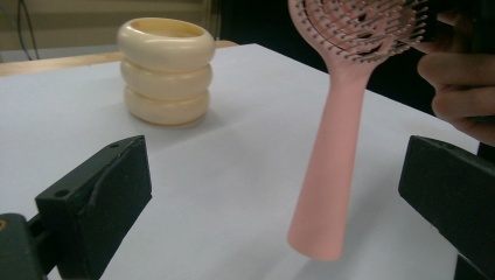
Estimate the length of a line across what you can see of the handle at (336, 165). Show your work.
True size ≈ 2.5 cm
Opposite edges: (310, 161), (353, 168)
Size in pixels = sqrt((353 - 310)^2 + (168 - 161)^2) = 44 px
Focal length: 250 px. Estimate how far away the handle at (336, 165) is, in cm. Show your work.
Distance = focal length * true size / size in pixels = 250 * 2.5 / 44 = 14.2 cm
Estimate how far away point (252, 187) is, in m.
0.245
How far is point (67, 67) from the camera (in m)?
0.420
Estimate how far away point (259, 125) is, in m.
0.337
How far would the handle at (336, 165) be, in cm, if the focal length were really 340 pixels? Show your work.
Distance = focal length * true size / size in pixels = 340 * 2.5 / 44 = 19.3 cm
